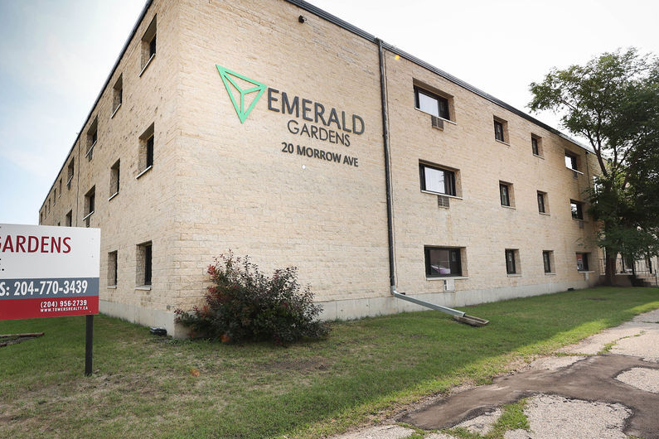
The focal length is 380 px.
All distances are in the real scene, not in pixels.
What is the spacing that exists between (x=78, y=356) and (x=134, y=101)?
8.70m

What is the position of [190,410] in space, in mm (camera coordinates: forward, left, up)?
(4127, 1580, -2152)

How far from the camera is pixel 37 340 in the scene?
26.2ft

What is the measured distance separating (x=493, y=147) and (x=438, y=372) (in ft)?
49.3

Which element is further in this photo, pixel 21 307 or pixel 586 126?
pixel 586 126

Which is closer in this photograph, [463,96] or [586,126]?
[463,96]

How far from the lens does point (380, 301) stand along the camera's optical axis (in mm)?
12011

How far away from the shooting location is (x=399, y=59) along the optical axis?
14909mm

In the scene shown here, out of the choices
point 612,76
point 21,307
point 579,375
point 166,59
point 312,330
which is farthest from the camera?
point 612,76

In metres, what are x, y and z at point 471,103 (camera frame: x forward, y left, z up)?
(18.00, -6.32, 5.29)

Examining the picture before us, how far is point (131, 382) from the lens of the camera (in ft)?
16.5

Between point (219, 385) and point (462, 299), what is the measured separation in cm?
1187

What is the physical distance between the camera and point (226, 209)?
898 cm

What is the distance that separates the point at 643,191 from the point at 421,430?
2614 cm

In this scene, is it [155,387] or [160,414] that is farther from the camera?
[155,387]

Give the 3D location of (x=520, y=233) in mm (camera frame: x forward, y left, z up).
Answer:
(18927, -8880, -684)

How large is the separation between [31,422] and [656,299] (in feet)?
67.8

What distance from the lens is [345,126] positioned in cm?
1215

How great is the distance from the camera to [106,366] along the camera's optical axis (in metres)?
5.68

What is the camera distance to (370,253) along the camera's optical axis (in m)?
12.0

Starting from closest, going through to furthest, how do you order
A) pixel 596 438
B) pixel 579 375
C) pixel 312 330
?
pixel 596 438
pixel 579 375
pixel 312 330

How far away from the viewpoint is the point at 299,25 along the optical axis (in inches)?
455

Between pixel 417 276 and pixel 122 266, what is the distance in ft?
32.6
